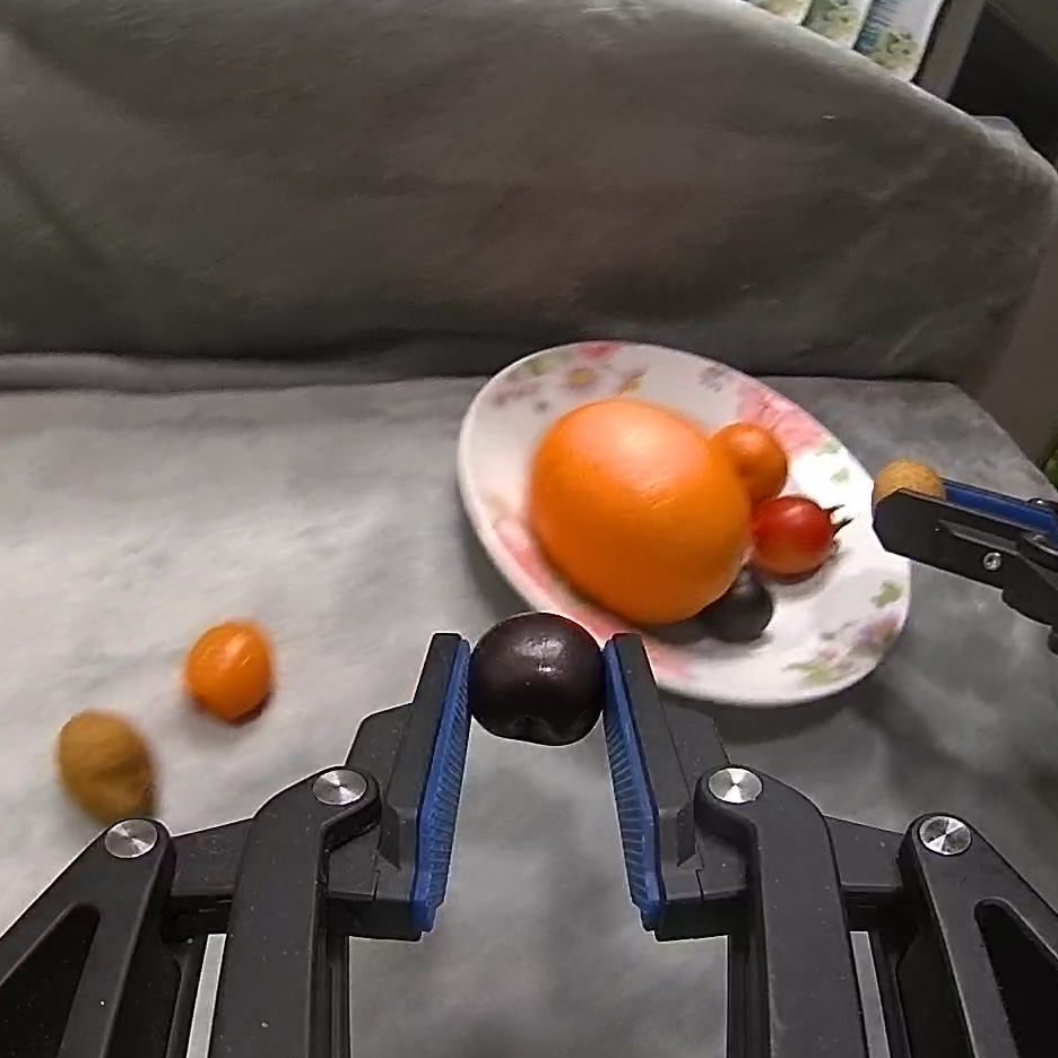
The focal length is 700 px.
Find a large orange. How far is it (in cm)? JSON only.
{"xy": [641, 512], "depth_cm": 19.3}
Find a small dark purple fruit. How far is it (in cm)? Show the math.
Position in the image: (535, 670)
Edge pixels: (536, 613), (536, 743)
Span in pixels = 743 - 613 = 130 px
Real span: about 2.2 cm
Depth = focal length * real span / span in pixels = 700 * 2.2 / 130 = 11.8 cm
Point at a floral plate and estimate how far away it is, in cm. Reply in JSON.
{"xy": [835, 624], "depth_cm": 22.8}
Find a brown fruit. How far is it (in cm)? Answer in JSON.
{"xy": [107, 768], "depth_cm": 13.1}
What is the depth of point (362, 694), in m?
0.188
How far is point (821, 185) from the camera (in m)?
0.307
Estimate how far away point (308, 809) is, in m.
0.074
